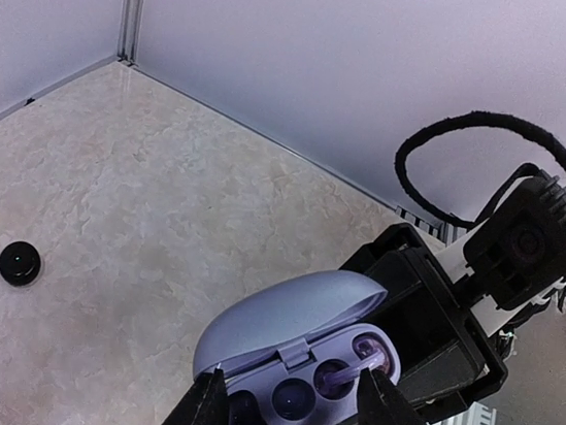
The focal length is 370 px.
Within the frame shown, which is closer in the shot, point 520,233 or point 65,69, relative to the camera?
point 520,233

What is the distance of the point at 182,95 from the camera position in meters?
0.612

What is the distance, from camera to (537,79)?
0.421 m

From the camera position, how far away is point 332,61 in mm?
549

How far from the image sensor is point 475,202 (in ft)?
1.909

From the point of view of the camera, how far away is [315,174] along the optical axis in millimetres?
574

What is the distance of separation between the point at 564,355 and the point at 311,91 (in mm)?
650

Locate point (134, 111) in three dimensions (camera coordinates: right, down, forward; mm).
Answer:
(-242, -162, 544)

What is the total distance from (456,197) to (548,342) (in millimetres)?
313

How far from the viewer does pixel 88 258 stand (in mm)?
361

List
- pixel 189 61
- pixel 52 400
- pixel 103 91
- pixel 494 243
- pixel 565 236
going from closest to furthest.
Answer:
pixel 565 236
pixel 494 243
pixel 52 400
pixel 103 91
pixel 189 61

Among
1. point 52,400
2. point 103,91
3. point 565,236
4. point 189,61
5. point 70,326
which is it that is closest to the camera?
point 565,236

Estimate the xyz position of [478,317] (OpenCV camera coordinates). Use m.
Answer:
(0.094, 0.050, 0.152)

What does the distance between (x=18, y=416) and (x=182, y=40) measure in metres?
0.656

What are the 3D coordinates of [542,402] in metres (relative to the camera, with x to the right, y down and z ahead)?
(0.388, 0.287, 0.396)

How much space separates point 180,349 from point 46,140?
1.172 feet

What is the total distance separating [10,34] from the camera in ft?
1.325

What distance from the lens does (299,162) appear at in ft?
1.912

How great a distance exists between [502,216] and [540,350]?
544 mm

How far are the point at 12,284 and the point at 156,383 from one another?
184mm

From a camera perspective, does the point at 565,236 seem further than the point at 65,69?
No

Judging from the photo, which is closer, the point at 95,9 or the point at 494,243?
the point at 494,243

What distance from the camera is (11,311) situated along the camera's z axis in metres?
0.290
